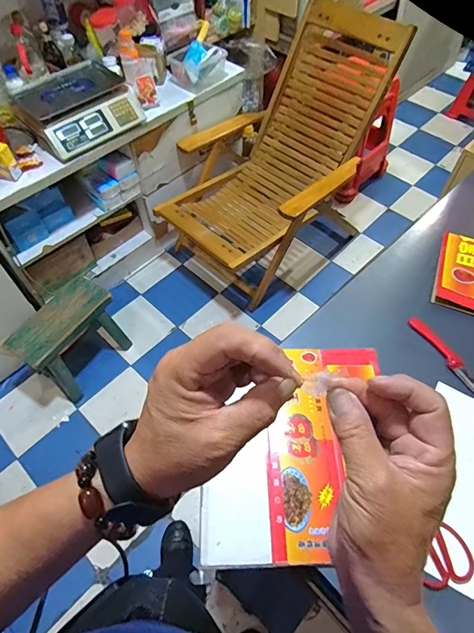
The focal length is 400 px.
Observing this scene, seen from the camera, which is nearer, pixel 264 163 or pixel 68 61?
pixel 68 61

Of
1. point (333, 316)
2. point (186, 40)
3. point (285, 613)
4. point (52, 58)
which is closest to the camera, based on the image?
point (333, 316)

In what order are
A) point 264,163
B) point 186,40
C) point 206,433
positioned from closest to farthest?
point 206,433 → point 186,40 → point 264,163

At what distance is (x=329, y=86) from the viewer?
1.76 metres

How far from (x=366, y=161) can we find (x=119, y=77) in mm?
1188

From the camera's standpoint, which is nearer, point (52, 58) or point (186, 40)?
point (52, 58)

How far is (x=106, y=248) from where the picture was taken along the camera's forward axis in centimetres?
173.9

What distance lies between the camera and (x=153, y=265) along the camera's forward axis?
183.7 cm

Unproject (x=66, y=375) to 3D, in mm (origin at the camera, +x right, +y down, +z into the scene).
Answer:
(-627, 217, 1470)

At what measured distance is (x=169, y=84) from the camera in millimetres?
1534

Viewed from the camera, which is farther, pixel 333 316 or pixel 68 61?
pixel 68 61

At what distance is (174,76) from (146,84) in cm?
19.0

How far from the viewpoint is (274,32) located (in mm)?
1773

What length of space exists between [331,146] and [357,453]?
1.60 m

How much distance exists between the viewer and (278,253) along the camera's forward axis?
5.102 feet

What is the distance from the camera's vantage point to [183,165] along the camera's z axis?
163.4 cm

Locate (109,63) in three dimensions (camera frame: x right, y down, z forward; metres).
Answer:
(-0.457, -0.908, 1.444)

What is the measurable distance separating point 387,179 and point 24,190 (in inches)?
70.88

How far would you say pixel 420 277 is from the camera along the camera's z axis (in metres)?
0.85

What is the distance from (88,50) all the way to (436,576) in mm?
1768

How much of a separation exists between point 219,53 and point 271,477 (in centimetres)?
151.6

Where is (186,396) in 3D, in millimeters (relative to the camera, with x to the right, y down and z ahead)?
(-28, 45, 226)

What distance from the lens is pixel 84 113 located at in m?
1.28
